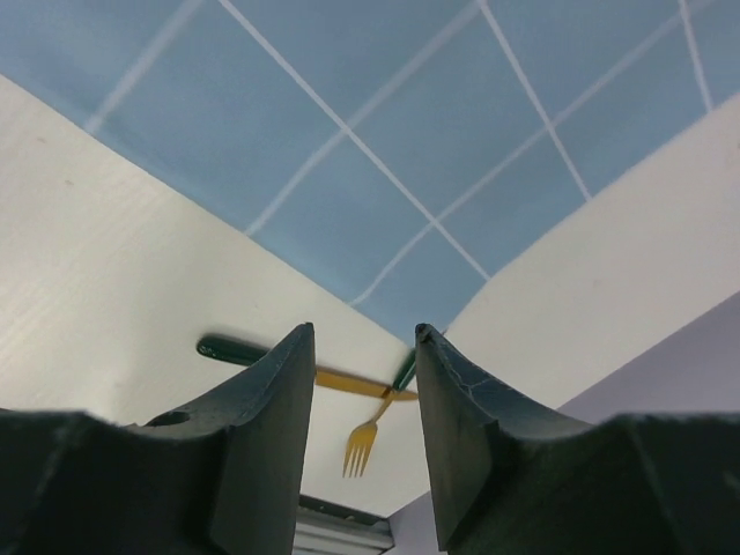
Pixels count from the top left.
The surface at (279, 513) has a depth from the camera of 8.8 centimetres.
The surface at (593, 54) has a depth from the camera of 23.3 centimetres.
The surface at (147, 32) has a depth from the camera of 17.7 centimetres.
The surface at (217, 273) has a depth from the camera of 25.5 centimetres.
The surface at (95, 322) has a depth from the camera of 25.5 centimetres.
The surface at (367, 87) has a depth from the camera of 21.3 centimetres.
